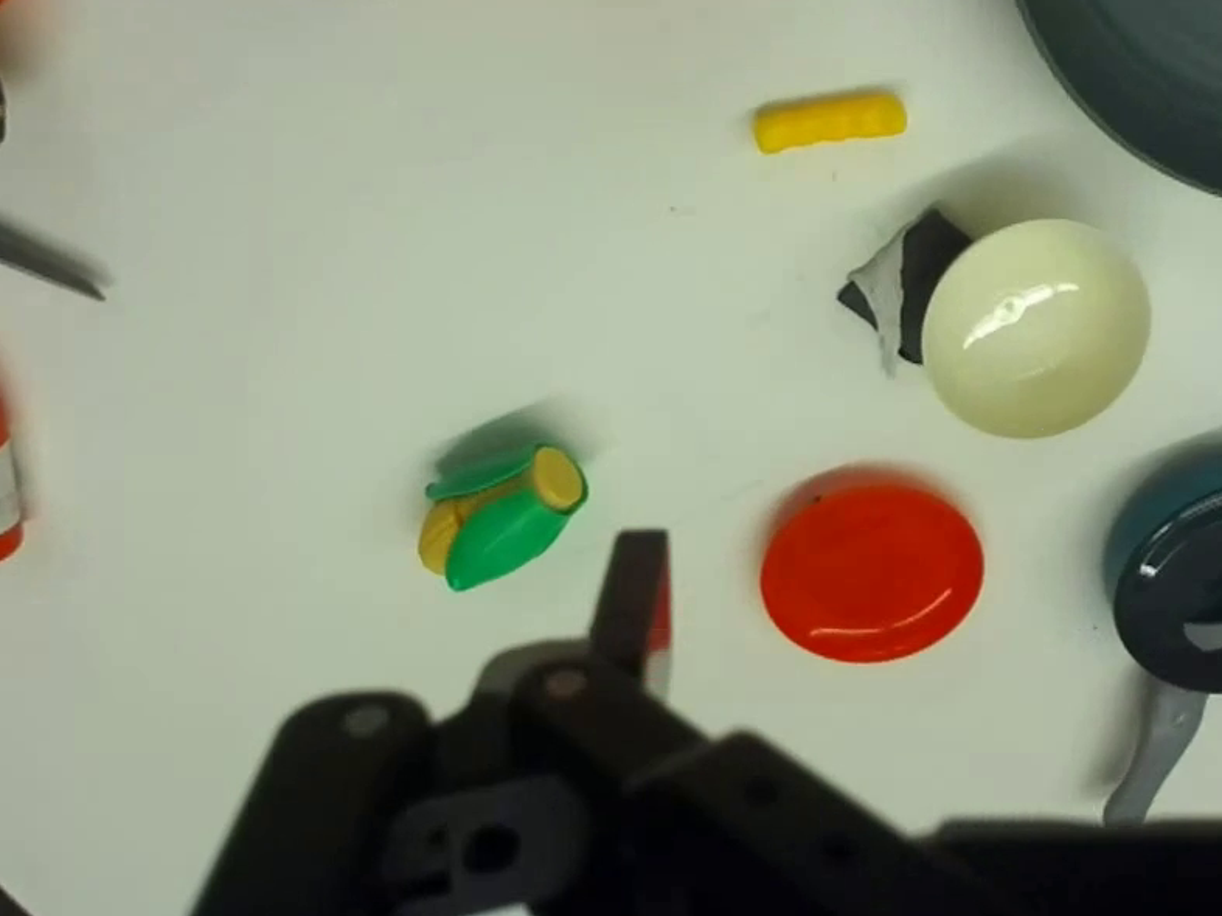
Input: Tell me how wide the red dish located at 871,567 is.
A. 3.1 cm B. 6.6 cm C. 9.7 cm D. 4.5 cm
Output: C.
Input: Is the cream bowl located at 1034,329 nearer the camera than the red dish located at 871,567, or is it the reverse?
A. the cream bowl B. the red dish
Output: A.
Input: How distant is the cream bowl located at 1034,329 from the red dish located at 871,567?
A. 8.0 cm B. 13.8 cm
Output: B.
